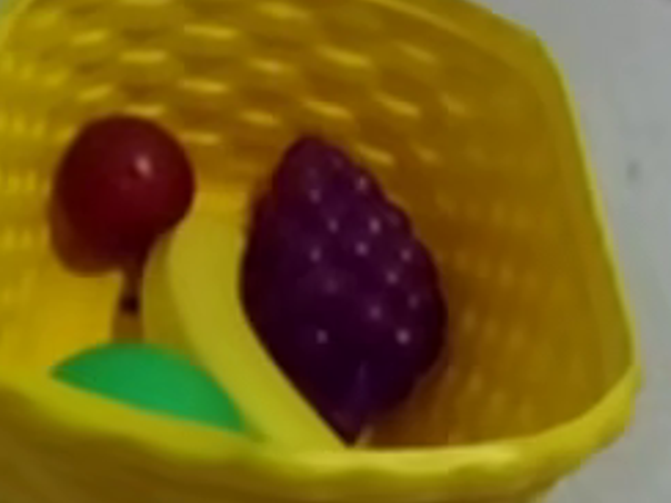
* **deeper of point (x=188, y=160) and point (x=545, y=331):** point (x=188, y=160)
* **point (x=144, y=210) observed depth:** 38.0cm
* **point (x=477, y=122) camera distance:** 38.8cm
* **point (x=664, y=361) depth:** 39.9cm
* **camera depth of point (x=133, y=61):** 40.1cm
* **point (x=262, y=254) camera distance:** 35.6cm
